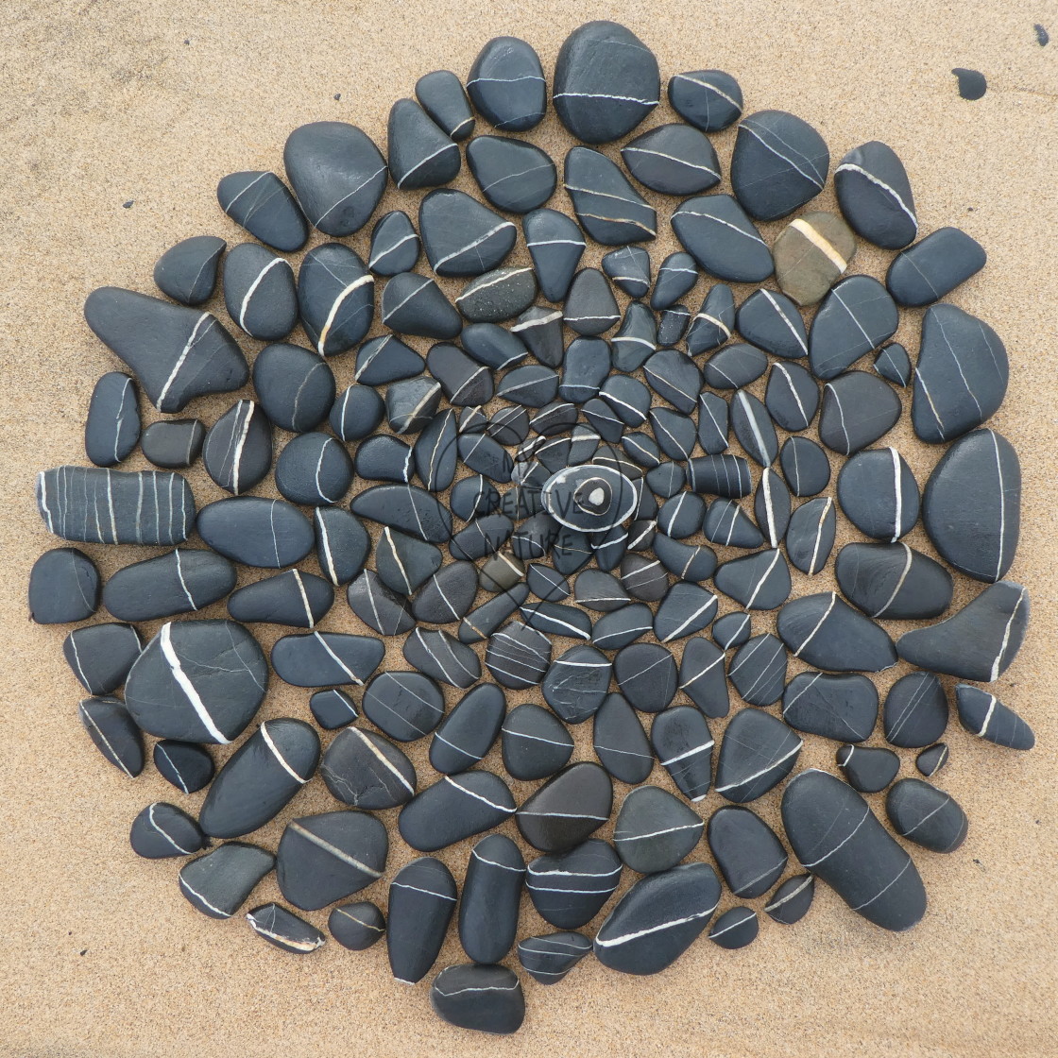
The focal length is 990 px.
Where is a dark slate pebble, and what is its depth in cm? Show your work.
Location: (852, 849)
Edge pixels: (793, 780), (913, 924)
Apparent span = √((913 − 793)² + (924 − 780)²) = 187 px
Real span ≈ 14.4 cm
Distance = focal length × real span / apparent span = 990 × 14.4 / 187 = 76.2 cm
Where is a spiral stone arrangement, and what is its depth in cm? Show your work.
Location: (548, 534)
Edge pixels: (81, 711), (999, 349)
Apparent span = √((999 − 81)² + (711 − 349)²) = 987 px
Real span ≈ 76.9 cm
Distance = focal length × real span / apparent span = 990 × 76.9 / 987 = 77.1 cm
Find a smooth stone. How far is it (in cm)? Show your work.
Location: (167, 346)
Edge pixels: (85, 301), (239, 386)
Apparent span = √((239 − 85)² + (386 − 301)²) = 176 px
Real span ≈ 13.6 cm
Distance = focal length × real span / apparent span = 990 × 13.6 / 176 = 76.5 cm
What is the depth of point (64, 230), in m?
0.777
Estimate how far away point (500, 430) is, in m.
0.769
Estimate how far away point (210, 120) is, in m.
0.779
